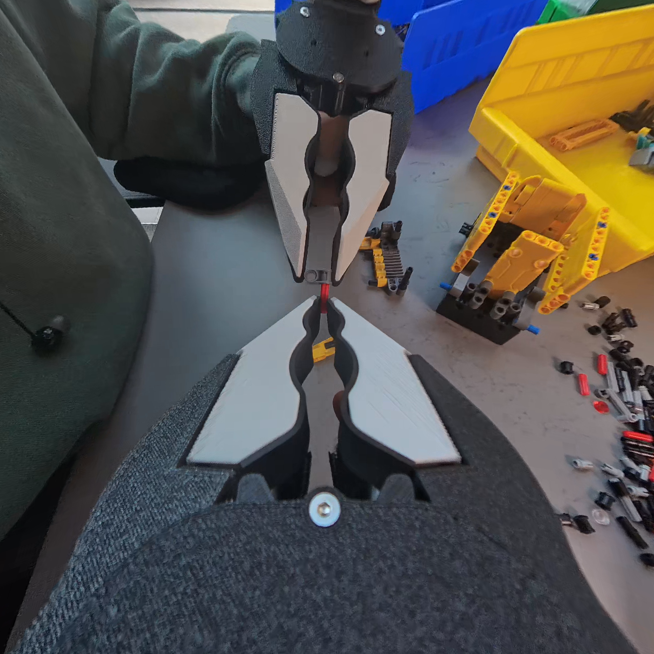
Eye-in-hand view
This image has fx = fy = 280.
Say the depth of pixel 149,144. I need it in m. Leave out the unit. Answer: 0.271
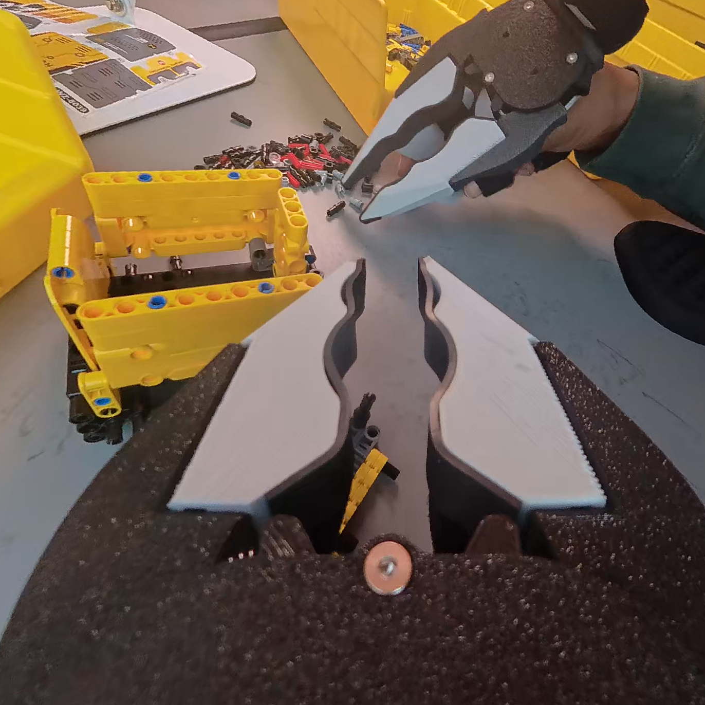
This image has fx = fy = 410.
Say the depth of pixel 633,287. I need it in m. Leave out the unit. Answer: 0.283
